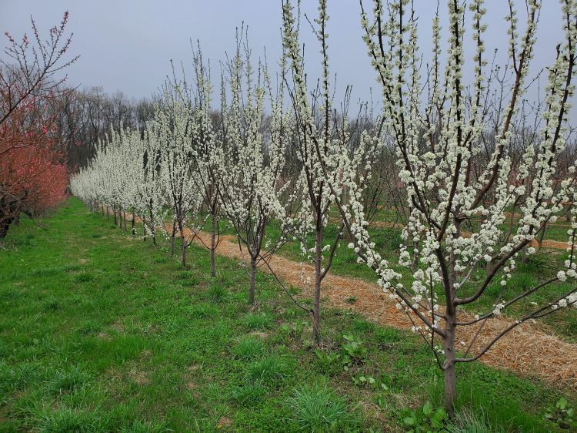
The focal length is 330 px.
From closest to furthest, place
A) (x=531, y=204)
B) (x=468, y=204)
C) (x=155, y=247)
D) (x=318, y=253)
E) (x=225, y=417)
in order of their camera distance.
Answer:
(x=531, y=204), (x=468, y=204), (x=225, y=417), (x=318, y=253), (x=155, y=247)

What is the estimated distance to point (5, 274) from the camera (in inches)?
326

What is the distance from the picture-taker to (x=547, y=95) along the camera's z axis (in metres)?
2.37

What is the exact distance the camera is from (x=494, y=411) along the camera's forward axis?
3016mm

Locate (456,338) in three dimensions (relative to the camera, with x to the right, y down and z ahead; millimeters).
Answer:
(2528, 1833, 4895)

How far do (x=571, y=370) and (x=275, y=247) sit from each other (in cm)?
468

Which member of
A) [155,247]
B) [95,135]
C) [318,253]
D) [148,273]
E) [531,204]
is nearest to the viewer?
[531,204]

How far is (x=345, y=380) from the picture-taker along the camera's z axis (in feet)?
12.9

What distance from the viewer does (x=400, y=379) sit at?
387cm

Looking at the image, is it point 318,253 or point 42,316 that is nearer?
point 318,253

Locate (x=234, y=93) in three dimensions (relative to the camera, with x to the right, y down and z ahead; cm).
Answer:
(-105, -237, 629)

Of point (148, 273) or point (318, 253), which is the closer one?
point (318, 253)

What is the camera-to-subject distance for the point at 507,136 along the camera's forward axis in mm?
2424

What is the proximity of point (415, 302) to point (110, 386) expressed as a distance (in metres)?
3.55

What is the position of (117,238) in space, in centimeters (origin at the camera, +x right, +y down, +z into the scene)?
(-789, 101, 1501)

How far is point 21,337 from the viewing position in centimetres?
487

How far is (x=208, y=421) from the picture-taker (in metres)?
3.29

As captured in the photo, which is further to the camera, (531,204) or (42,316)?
(42,316)

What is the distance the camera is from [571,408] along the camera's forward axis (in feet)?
10.6

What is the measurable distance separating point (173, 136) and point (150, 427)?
7.90 metres

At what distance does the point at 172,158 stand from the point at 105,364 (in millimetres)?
6025

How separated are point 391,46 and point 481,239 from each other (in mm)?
1703

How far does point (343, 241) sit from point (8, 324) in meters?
9.77
